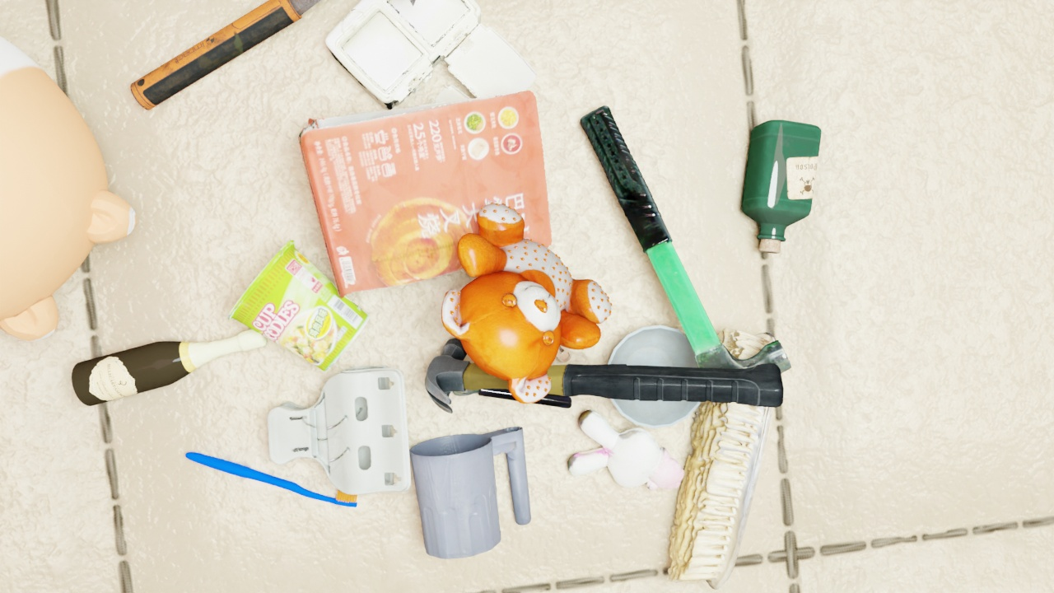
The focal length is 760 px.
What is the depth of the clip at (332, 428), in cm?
77.4
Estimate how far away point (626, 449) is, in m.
0.773
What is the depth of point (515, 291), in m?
0.641
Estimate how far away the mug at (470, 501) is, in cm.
77.3
